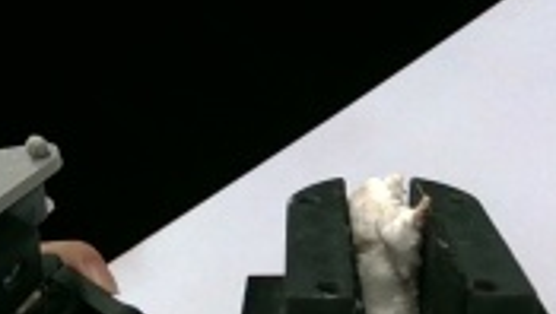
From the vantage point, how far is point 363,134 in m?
0.480

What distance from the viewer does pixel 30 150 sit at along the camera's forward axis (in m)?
0.185

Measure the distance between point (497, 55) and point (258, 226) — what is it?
0.660 ft

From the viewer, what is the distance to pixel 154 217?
3.105 ft

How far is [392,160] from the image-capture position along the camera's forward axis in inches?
16.82

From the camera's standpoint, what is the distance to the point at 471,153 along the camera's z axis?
0.386 m

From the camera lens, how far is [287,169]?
49.8 cm

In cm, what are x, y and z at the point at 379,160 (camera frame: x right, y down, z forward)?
(6.5, 0.2, 43.7)

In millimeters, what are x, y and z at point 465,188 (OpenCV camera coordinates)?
(100, 17, 361)

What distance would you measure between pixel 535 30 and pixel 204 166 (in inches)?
21.82

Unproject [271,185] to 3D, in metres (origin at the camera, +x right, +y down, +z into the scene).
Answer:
(-0.004, 0.021, 0.490)

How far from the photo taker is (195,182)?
946 mm

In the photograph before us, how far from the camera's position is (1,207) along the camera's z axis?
0.176 meters

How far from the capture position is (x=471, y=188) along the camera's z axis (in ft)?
1.177
